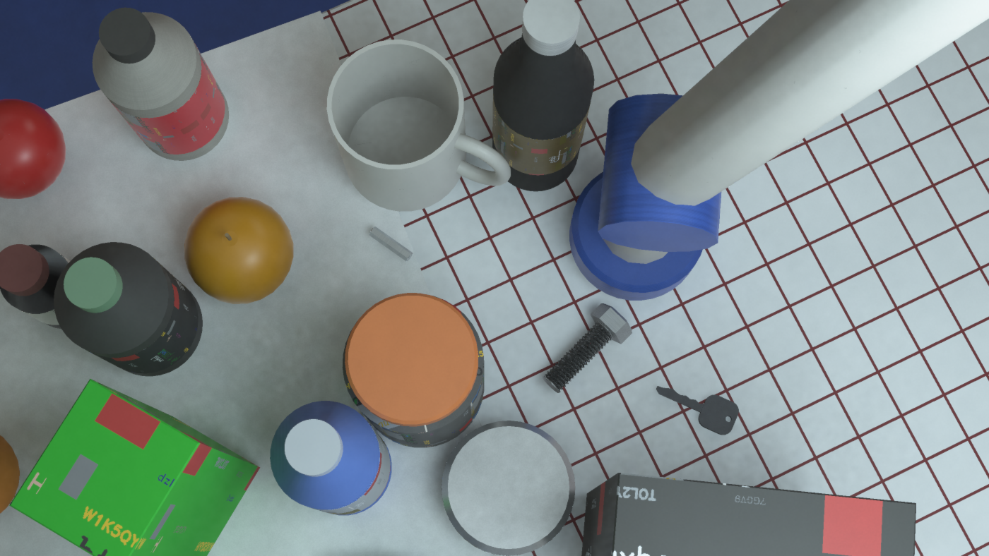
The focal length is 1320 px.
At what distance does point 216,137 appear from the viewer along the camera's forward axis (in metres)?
0.91

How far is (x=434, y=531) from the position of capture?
0.86m

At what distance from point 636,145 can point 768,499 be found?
205mm

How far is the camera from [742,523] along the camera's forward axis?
65.7 cm

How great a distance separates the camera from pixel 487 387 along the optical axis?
34.88 inches

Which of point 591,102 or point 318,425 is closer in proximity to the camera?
point 318,425

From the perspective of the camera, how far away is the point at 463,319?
765 millimetres

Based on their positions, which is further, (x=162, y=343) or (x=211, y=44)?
(x=211, y=44)

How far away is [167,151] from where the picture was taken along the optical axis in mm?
896

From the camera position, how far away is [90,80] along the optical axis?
184.5 centimetres

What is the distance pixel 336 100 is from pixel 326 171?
87 mm

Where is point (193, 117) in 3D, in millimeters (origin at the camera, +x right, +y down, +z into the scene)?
(-195, -104, 854)

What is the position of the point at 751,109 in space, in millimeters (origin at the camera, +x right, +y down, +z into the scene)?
(114, -75, 587)

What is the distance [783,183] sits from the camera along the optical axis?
917 mm

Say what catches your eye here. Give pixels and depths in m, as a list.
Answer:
- can (508, 487): 0.836 m

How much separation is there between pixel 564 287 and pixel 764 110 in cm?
33.8

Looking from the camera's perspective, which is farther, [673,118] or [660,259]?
[660,259]

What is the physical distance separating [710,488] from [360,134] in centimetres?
38.5
